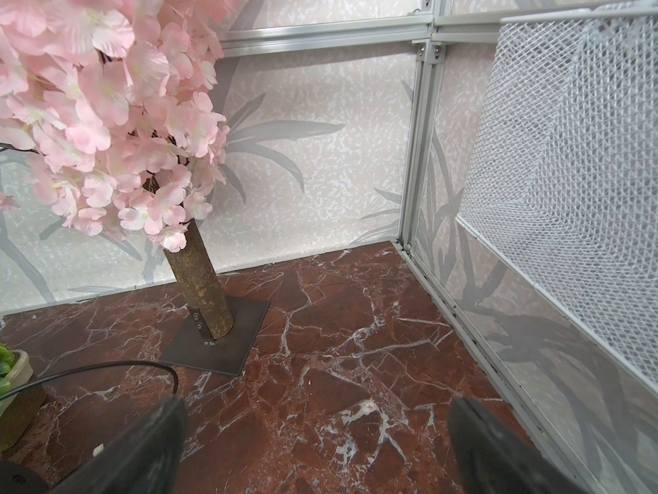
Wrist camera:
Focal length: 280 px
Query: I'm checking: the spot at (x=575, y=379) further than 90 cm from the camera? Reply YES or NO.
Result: NO.
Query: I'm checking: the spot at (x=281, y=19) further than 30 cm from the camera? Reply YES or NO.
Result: YES.
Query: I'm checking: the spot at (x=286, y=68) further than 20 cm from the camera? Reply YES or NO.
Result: YES.
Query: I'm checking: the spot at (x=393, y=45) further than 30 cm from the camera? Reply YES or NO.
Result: YES.
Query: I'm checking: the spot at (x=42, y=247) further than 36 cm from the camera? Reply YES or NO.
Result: YES.
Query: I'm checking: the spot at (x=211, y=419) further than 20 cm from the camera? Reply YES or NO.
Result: YES.
